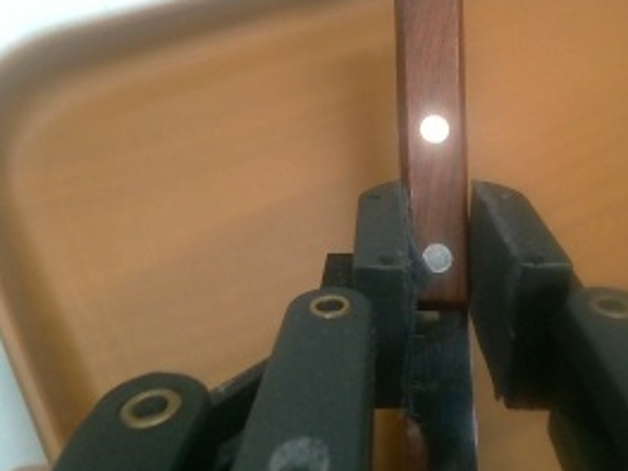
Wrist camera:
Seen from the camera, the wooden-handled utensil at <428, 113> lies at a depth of 4in.
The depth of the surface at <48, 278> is 5in.
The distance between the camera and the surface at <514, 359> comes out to 3in.
